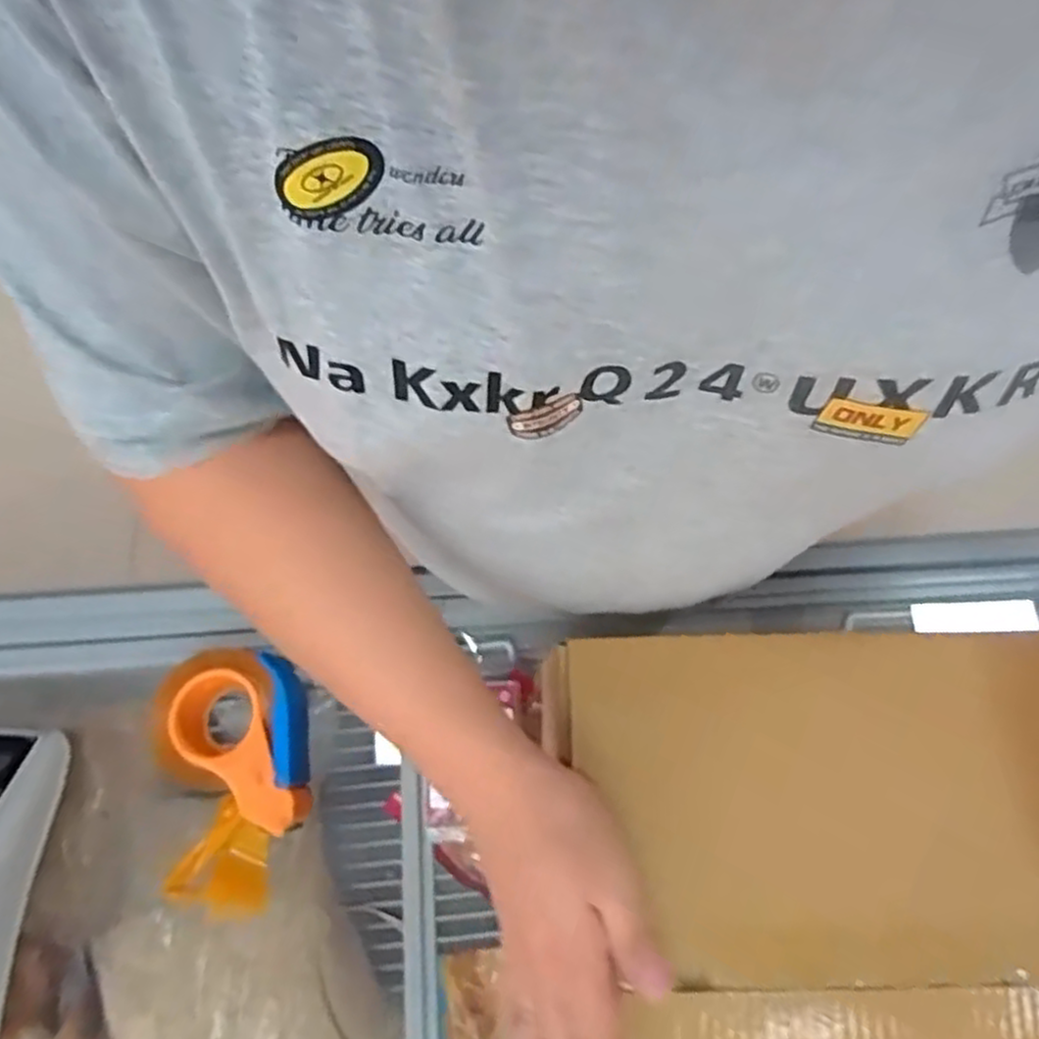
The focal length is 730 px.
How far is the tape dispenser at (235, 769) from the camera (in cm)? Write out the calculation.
Opposite edges: (223, 648), (235, 918)
Physical size ≈ 23.8 cm
Size in the image = √((235 − 223)² + (918 − 648)²) = 270 px
Distance = focal length × physical size ÷ size in the image = 730 × 23.8 ÷ 270 = 64.3 cm
